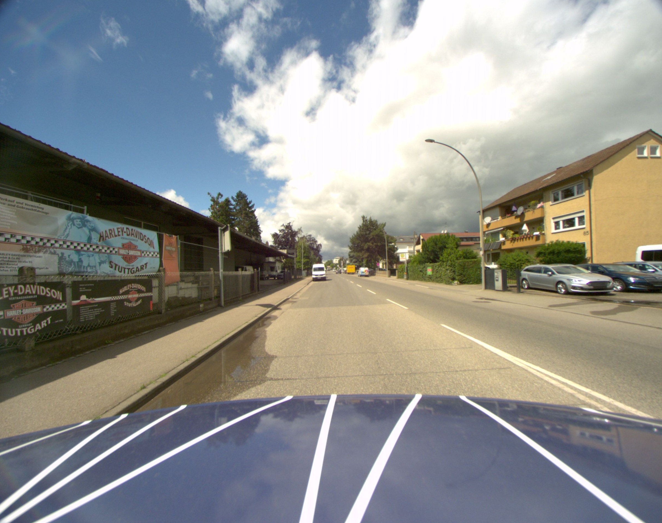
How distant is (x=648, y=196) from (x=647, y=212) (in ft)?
4.40

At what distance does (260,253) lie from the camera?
38.6m

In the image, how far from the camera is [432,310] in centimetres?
947

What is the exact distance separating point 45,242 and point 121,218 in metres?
8.42

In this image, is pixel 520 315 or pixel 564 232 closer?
pixel 520 315

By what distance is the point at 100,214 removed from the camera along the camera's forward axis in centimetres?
1102

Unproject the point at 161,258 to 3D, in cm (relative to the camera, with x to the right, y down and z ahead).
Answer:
(-566, -9, 852)

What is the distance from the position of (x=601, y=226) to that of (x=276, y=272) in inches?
1448

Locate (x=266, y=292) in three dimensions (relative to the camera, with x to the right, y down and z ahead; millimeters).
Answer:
(-4699, 2306, 18440)

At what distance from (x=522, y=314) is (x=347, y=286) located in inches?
612

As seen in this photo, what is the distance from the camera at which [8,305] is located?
355 centimetres

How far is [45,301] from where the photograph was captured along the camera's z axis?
4035 mm

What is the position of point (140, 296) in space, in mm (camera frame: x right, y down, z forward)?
(-4550, 837, 6044)

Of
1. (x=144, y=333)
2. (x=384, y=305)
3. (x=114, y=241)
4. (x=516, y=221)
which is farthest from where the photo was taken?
(x=516, y=221)

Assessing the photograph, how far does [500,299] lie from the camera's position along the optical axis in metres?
12.4

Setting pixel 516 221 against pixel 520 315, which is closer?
pixel 520 315

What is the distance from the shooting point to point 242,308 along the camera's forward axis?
35.1 ft

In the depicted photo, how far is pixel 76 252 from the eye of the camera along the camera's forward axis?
5674 mm

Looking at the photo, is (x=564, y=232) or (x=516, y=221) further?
(x=516, y=221)

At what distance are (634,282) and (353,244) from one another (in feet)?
146

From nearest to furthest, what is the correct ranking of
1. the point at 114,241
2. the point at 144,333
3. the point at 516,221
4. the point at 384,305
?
the point at 144,333 < the point at 114,241 < the point at 384,305 < the point at 516,221

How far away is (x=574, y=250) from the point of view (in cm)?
2015

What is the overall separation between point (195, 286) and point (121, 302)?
16.7ft
